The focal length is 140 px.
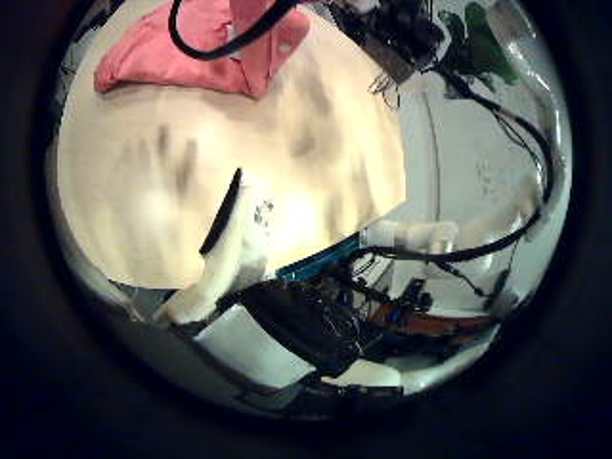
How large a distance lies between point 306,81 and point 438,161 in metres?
1.147

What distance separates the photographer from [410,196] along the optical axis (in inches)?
39.98

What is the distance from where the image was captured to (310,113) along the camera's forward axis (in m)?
0.322

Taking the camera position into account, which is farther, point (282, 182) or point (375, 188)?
point (375, 188)

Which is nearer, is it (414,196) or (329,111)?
(329,111)

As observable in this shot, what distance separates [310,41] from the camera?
36.1 centimetres

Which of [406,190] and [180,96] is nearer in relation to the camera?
[180,96]

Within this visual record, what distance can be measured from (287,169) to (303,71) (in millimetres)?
239

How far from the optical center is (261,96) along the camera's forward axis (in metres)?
0.229

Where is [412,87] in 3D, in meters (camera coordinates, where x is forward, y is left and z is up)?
(0.549, -0.491, 0.321)

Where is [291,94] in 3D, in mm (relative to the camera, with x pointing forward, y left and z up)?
(295, 35, 129)

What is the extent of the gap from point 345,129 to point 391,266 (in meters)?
1.312

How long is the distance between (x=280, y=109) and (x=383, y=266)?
4.656 feet

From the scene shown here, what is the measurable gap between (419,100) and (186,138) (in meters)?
1.415

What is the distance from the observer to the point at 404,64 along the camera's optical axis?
99mm

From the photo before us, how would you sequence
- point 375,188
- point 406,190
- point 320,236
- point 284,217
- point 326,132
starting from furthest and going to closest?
point 406,190 > point 375,188 > point 326,132 > point 320,236 > point 284,217

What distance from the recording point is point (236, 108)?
220mm

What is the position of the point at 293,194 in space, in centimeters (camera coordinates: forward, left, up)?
(26.8, 2.8, -7.4)

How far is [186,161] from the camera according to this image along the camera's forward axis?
16.5 cm

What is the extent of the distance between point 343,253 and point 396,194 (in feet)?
1.230

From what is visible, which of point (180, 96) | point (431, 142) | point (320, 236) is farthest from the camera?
point (431, 142)

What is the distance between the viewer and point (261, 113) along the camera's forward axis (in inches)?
9.75

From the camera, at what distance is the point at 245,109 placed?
230 millimetres
